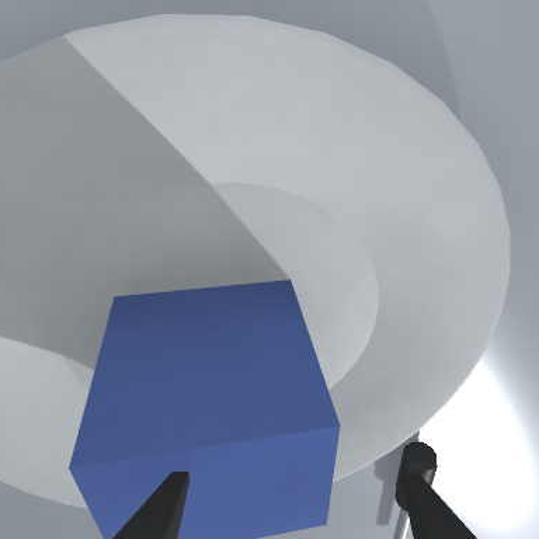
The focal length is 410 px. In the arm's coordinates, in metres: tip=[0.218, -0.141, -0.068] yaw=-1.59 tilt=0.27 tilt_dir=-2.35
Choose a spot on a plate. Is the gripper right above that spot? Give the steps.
Plate: pixel (197, 205)
Where the gripper would land: (288, 446)
Offset right in the image: about -0.021 m
Offset up in the image: about 0.048 m
Image right, in the arm's axes = (cos(yaw), sin(yaw)) = (cos(-1.59), sin(-1.59)) = (-0.019, -1.000)
Image up, in the arm's axes = (-sin(yaw), cos(yaw)) = (1.000, -0.019)
Move = offset right * image right + offset up * image up = -0.021 * (-0.019, -1.000) + 0.048 * (1.000, -0.019) = (0.048, 0.020) m
New position = tip + move = (0.218, -0.141) + (0.048, 0.020) = (0.266, -0.121) m
Length of the move = sqrt(0.048^2 + 0.020^2) = 0.052 m
Lined up (within 0.02 m)? 0.052 >= 0.02, so no
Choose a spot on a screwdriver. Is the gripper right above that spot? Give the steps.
Screwdriver: pixel (418, 463)
Where the gripper would land: (288, 446)
Offset right in the image: about 0.103 m
Offset up in the image: about -0.150 m
Image right, in the arm's axes = (cos(yaw), sin(yaw)) = (cos(-1.59), sin(-1.59)) = (-0.019, -1.000)
Image up, in the arm's axes = (-sin(yaw), cos(yaw)) = (1.000, -0.019)
Move = offset right * image right + offset up * image up = 0.103 * (-0.019, -1.000) + (-0.150) * (1.000, -0.019) = (-0.152, -0.100) m
New position = tip + move = (0.218, -0.141) + (-0.152, -0.100) = (0.066, -0.241) m
Length of the move = sqrt((-0.152)^2 + (-0.100)^2) = 0.182 m
Lined up (within 0.02 m)? 0.182 >= 0.02, so no
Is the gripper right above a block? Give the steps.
Block: pixel (209, 413)
Where the gripper would land: (288, 446)
Offset right in the image: about -0.023 m
Offset up in the image: about 0.007 m
Image right, in the arm's axes = (cos(yaw), sin(yaw)) = (cos(-1.59), sin(-1.59)) = (-0.019, -1.000)
Image up, in the arm's axes = (-sin(yaw), cos(yaw)) = (1.000, -0.019)
Move = offset right * image right + offset up * image up = -0.023 * (-0.019, -1.000) + 0.007 * (1.000, -0.019) = (0.007, 0.023) m
New position = tip + move = (0.218, -0.141) + (0.007, 0.023) = (0.225, -0.118) m
Length of the move = sqrt(0.007^2 + 0.023^2) = 0.024 m
Lined up (within 0.02 m)? 0.024 >= 0.02, so no
